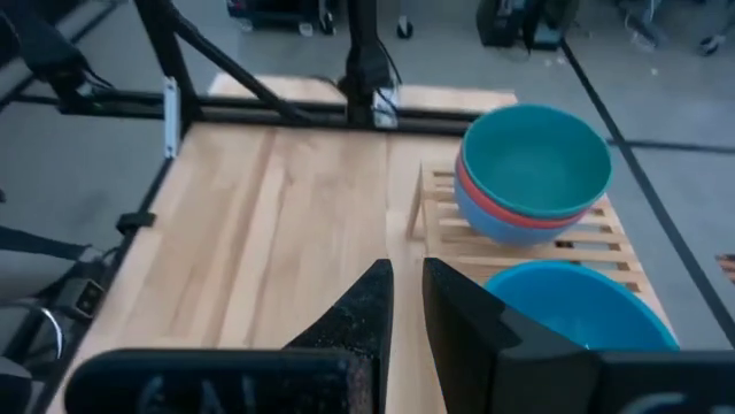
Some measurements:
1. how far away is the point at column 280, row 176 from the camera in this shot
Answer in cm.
72
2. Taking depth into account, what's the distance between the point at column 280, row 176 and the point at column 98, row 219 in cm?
138
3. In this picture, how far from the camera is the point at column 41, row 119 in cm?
203
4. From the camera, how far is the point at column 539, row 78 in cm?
254
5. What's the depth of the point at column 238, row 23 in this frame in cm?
279
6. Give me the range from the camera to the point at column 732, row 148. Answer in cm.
220
